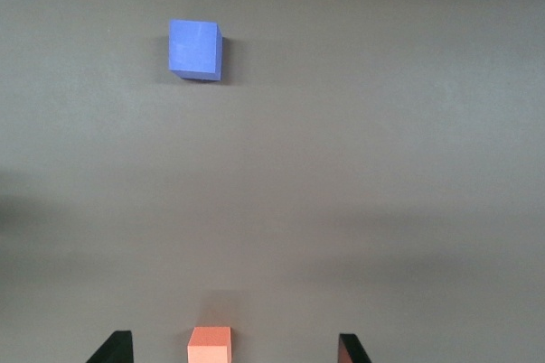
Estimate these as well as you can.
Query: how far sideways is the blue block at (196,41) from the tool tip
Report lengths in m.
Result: Just about 0.068 m to the left.
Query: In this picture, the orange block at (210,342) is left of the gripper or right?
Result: left
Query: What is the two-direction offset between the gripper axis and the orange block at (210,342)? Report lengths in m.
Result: Move 0.066 m to the left and 0.185 m down.
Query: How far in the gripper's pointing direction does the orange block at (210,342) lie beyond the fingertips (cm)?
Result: 36.0 cm in the pointing direction.
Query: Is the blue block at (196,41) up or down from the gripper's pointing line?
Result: In the gripper frame, pointing straight at the blue block at (196,41) requires the gripper to move up.
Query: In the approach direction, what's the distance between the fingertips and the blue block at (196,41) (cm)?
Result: Looks like 30.5 cm.
